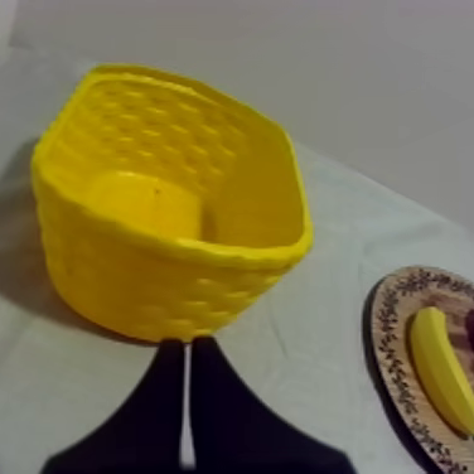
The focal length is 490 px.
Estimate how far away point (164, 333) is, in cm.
33.1
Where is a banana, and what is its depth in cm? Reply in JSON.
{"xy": [443, 376], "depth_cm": 37.4}
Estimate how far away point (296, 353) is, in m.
0.383
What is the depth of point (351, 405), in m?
0.355
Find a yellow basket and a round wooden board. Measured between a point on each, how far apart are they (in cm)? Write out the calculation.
Yellow basket: pixel (174, 213), depth ≈ 46.9 cm
Round wooden board: pixel (419, 286), depth ≈ 49.4 cm
Offset across the image ≈ 28.3 cm
Depth offset = 49.4 - 46.9 = 2.5 cm
Total distance = √(offset across the image² + depth offset²) = √(28.3² + 2.5²) = 28.4 cm
